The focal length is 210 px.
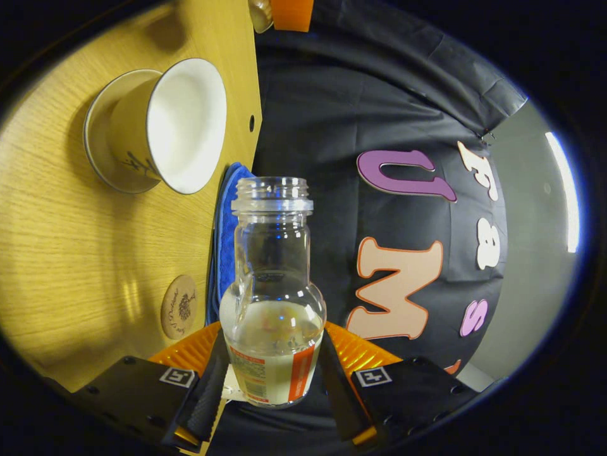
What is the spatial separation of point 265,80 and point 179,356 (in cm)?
91.5

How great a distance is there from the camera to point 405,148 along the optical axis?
612mm

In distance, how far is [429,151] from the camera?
24.51 inches

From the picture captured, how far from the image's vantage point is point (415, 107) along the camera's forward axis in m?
0.631

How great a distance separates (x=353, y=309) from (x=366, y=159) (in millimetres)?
506

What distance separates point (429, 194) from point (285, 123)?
1.715 ft

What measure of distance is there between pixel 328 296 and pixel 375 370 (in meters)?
0.470

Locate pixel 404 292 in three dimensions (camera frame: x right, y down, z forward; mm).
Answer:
(308, 211, 525)

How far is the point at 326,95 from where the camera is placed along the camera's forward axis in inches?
24.44

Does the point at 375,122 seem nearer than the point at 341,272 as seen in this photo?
No

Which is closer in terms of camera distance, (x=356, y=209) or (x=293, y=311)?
(x=293, y=311)

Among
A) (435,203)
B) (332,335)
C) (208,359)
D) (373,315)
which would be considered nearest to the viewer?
(208,359)

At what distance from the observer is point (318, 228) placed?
0.551 metres

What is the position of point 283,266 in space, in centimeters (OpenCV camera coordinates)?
(-0.9, 2.0, 9.0)

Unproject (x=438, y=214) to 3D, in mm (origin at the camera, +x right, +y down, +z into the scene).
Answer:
(474, -56, 590)

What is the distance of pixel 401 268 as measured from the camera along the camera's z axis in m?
0.535

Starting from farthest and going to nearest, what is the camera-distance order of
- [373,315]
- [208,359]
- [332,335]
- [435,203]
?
[435,203], [373,315], [332,335], [208,359]

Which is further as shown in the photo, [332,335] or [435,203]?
[435,203]

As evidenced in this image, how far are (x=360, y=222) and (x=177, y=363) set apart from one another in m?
0.550

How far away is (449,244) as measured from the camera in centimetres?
57.9

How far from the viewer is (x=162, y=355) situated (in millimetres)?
66

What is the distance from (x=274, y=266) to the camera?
0.294 feet

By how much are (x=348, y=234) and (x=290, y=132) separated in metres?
0.418
